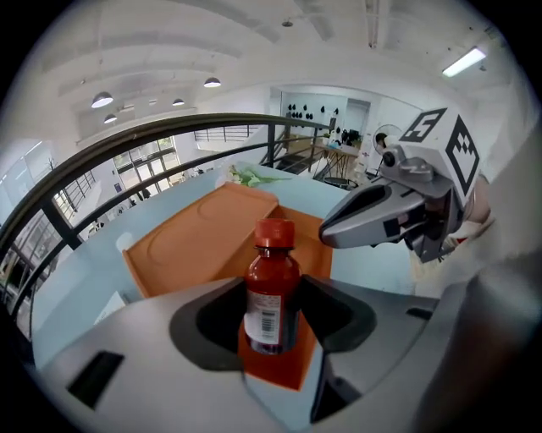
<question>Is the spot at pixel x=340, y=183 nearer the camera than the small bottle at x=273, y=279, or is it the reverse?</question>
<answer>the small bottle at x=273, y=279</answer>
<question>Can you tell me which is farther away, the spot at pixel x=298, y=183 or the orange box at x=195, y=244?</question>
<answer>the spot at pixel x=298, y=183</answer>
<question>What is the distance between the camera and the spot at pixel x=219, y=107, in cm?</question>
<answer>395.8 cm</answer>
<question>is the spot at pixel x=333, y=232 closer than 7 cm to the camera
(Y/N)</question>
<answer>N</answer>
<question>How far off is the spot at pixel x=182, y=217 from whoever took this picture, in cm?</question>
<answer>19.4 cm</answer>
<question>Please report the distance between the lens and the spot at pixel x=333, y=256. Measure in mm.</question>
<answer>235 mm</answer>
